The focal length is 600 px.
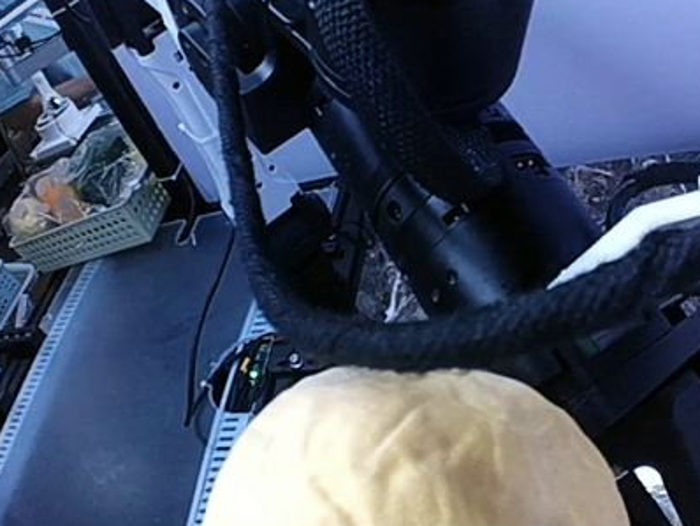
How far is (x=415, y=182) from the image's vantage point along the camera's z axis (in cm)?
15.9

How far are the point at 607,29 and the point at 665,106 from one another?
4.84 inches

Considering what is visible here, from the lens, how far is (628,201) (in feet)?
1.912

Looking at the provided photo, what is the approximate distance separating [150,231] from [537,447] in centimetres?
84.9

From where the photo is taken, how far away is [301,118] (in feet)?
0.671

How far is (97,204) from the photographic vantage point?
83.7cm

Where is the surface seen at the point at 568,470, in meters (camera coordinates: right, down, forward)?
(0.031, 0.030, 0.080)

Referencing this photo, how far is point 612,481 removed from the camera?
3.39 inches

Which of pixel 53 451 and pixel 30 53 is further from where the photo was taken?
pixel 30 53

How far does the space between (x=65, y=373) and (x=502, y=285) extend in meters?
0.745

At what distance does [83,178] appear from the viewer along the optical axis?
2.757 ft

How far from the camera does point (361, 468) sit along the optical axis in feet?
0.233

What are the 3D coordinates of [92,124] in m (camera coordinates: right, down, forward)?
(-0.598, -0.321, 1.287)

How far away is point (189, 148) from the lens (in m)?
0.812

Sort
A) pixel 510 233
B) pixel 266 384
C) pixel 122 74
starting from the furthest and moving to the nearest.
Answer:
1. pixel 122 74
2. pixel 266 384
3. pixel 510 233

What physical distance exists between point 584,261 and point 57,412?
0.735 m

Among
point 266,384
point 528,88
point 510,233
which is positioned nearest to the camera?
point 510,233

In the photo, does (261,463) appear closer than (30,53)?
Yes

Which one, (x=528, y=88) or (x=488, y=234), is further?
(x=528, y=88)

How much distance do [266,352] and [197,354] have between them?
9.4 cm

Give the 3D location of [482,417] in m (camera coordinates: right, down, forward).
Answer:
(0.018, 0.021, 0.078)

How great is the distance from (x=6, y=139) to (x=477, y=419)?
13.848ft

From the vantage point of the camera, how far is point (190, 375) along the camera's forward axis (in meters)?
0.649
